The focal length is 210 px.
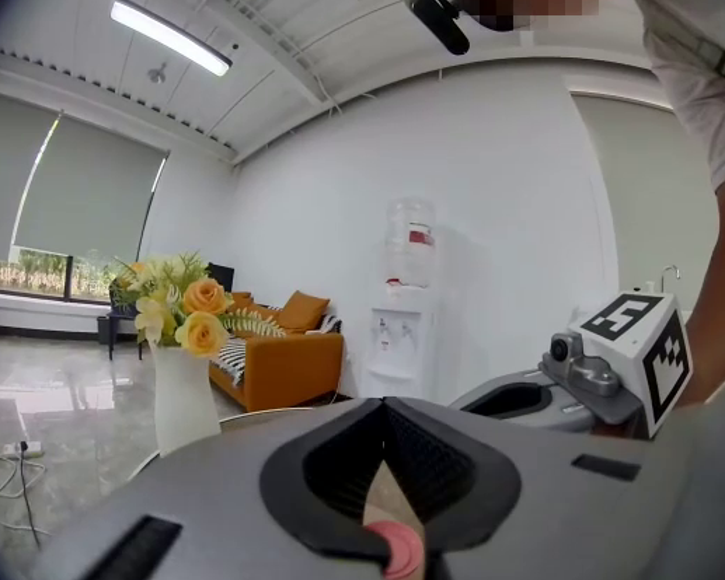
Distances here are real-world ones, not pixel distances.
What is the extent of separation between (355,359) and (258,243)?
69.00 inches

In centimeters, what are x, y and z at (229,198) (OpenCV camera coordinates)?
(-221.7, -150.1, 306.6)

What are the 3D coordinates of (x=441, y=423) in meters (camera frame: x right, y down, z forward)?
(0.030, 0.053, 0.072)

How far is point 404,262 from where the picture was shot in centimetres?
103.2

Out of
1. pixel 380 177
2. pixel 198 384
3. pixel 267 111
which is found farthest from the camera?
pixel 267 111

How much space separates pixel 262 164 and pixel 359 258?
7.736ft

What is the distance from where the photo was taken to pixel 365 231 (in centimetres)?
150.5

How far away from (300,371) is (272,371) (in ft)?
0.616

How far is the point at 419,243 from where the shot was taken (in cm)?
101.2

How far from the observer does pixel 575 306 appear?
0.767 meters

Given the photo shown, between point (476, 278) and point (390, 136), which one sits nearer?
point (476, 278)

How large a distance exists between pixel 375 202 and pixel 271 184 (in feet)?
5.352

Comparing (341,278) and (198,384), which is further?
(341,278)

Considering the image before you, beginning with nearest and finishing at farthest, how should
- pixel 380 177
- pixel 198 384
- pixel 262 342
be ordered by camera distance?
pixel 198 384, pixel 262 342, pixel 380 177

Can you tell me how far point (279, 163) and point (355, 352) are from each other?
243.1 centimetres

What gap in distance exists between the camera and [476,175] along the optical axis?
111.5cm

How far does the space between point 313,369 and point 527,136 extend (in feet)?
6.645

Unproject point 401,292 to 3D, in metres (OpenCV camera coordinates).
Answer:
(0.182, 0.010, 0.968)

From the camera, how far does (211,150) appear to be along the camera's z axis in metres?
2.587

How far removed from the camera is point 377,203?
1476mm

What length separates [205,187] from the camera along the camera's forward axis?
272.2cm

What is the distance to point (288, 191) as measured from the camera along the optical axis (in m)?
2.123

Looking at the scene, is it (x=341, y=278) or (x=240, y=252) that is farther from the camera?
(x=240, y=252)
